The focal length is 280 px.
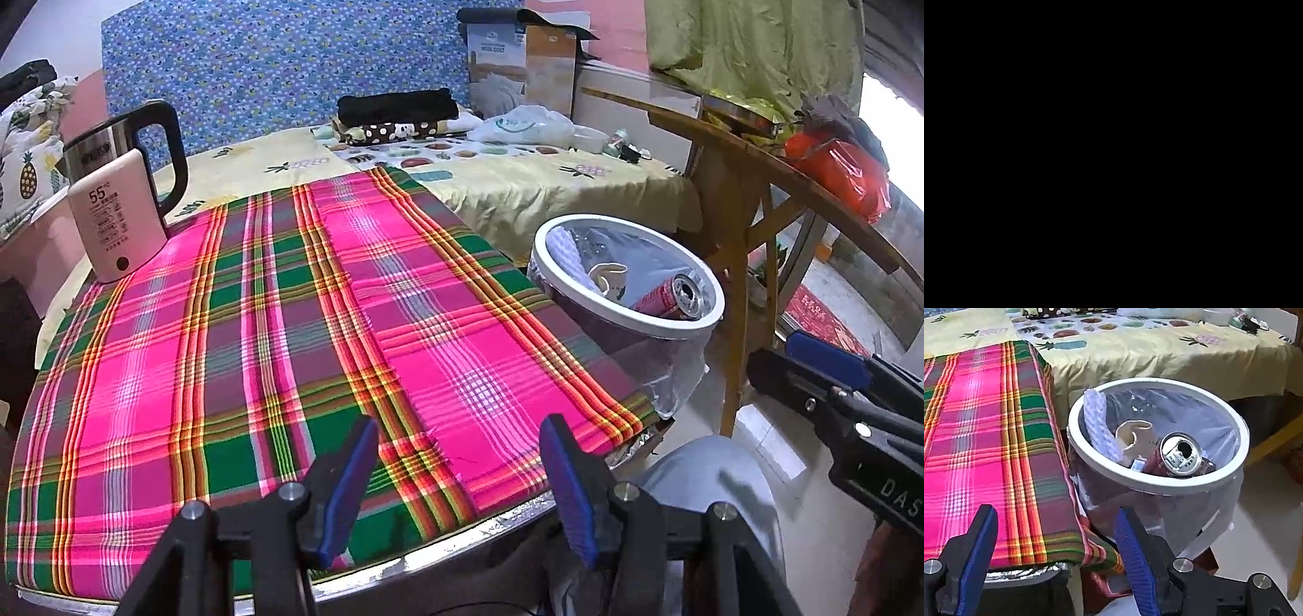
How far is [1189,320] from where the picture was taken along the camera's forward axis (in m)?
1.065

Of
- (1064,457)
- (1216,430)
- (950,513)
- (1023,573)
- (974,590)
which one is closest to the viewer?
(974,590)

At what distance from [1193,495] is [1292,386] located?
3.055 ft

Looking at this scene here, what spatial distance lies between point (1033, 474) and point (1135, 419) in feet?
0.768

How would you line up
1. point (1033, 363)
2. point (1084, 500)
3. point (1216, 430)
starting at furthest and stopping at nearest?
1. point (1033, 363)
2. point (1216, 430)
3. point (1084, 500)

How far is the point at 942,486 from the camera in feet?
0.819

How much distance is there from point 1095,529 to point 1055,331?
0.790 metres

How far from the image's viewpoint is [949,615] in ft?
0.189

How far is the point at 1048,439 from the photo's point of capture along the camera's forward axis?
322 mm

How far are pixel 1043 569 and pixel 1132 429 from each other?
22.4cm

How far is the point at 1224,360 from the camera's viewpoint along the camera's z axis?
0.800 m

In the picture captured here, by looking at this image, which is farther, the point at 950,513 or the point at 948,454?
the point at 948,454

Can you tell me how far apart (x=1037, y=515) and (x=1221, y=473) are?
186 millimetres

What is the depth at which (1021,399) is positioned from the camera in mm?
387

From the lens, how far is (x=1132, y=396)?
0.442 meters

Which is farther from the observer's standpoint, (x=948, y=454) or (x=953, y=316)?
(x=953, y=316)

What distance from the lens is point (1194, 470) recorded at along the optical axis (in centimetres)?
27.4

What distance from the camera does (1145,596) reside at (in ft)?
0.265

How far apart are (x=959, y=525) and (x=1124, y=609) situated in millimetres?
162

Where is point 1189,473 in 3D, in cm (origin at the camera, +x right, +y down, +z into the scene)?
(7.5, 1.2, 27.2)

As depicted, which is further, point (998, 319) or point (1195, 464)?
point (998, 319)

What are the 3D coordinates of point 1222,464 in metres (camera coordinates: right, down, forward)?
(0.152, 0.004, 0.370)

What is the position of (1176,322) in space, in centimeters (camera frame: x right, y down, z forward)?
(28.0, -55.1, 102.8)
